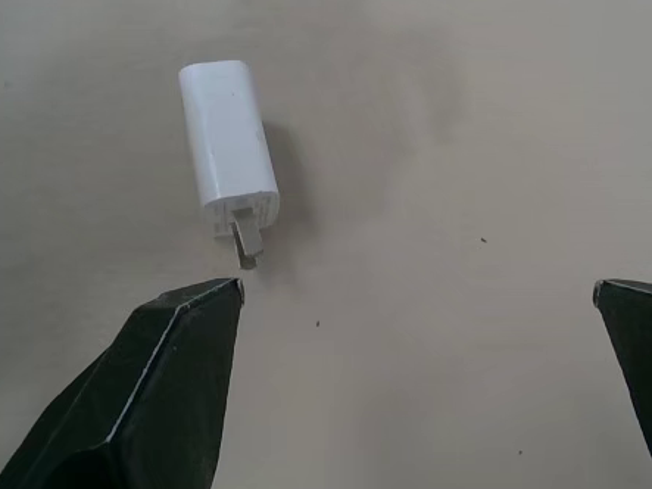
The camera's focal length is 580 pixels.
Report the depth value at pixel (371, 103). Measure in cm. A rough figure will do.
23
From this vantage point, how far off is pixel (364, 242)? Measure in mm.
201
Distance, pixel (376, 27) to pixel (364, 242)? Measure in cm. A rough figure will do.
10
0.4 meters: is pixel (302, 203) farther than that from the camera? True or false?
false
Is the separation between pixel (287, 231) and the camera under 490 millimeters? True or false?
true
